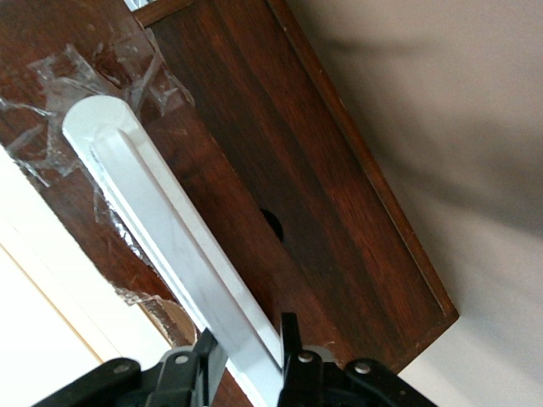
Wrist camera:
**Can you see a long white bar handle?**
yes

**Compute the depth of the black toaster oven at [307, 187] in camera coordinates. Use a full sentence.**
I don't see any black toaster oven in this image.

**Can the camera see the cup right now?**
no

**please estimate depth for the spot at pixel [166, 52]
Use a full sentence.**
In camera coordinates, the spot at pixel [166, 52] has a depth of 22.3 cm.

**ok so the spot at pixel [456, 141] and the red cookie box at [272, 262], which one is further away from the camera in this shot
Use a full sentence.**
I can't spot any red cookie box.

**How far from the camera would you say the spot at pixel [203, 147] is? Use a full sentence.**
From the lens, the spot at pixel [203, 147] is about 16.0 cm away.

